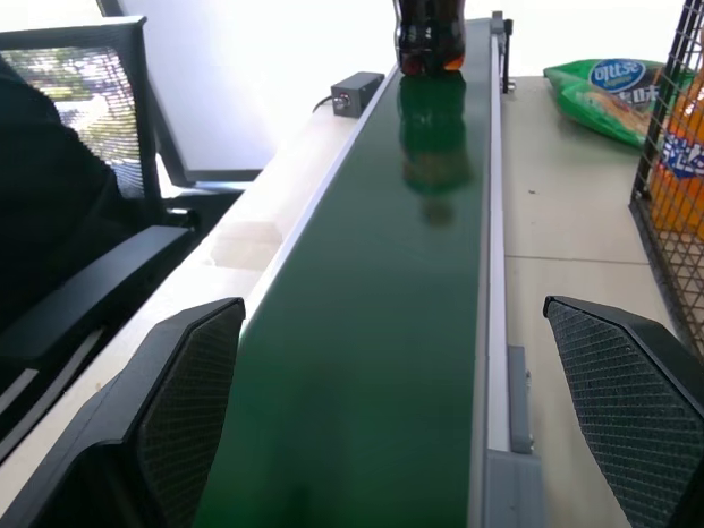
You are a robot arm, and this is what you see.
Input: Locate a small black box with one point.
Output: column 355, row 94
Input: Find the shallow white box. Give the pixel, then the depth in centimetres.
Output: No shallow white box in view
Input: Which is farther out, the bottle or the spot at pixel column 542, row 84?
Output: The spot at pixel column 542, row 84
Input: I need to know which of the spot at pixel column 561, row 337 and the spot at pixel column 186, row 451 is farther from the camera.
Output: The spot at pixel column 561, row 337
